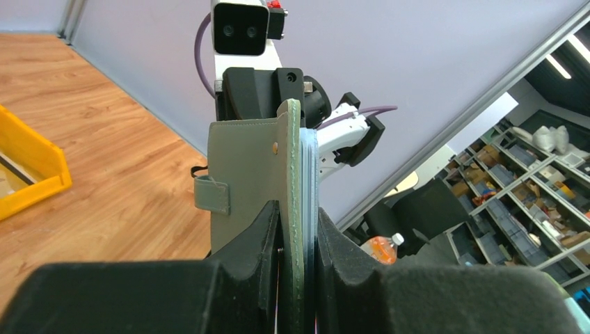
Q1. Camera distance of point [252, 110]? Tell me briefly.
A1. 21.6 centimeters or so.

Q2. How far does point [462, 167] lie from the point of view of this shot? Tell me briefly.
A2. Point [462, 167] sits about 594.5 centimeters away.

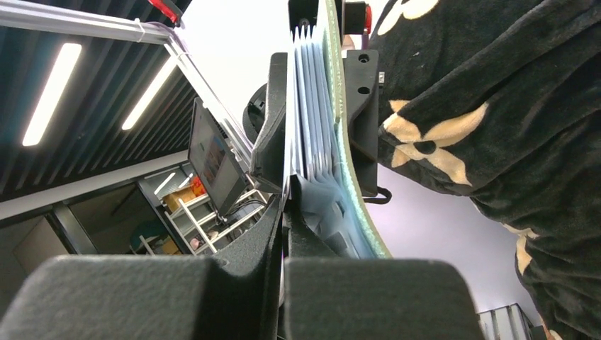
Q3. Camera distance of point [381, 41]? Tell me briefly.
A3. 41.9 centimeters or so.

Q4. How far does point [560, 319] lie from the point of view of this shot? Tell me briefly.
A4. Point [560, 319] sits about 40.2 centimeters away.

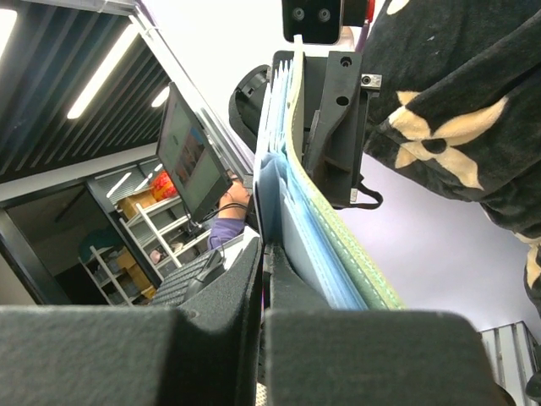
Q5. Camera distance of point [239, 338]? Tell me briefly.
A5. 6.7 centimeters or so.

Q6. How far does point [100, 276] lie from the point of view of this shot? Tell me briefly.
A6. Point [100, 276] sits about 454.4 centimeters away.

